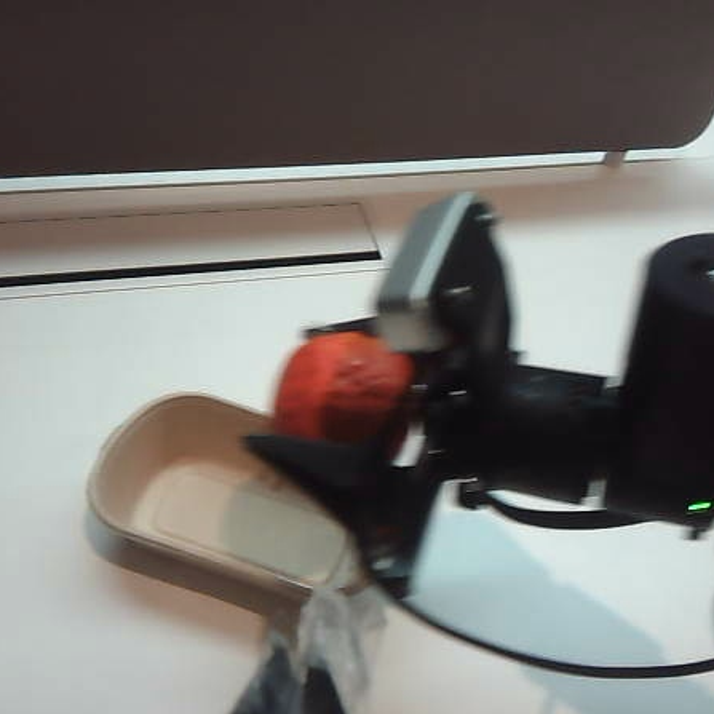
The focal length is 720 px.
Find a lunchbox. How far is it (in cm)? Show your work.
Location: (123, 500)
Edge pixels: (100, 456), (343, 548)
Size in the image = sqrt((343 - 100)**2 + (548 - 456)**2) = 260 px
Real size ~ 16.4 cm
Distance from the camera = focal length * real size / size in the image = 720 * 16.4 / 260 = 45.4 cm
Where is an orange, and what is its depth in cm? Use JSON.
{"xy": [344, 388], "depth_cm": 32.3}
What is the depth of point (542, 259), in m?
0.717
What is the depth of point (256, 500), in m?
0.493
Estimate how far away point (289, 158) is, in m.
0.729
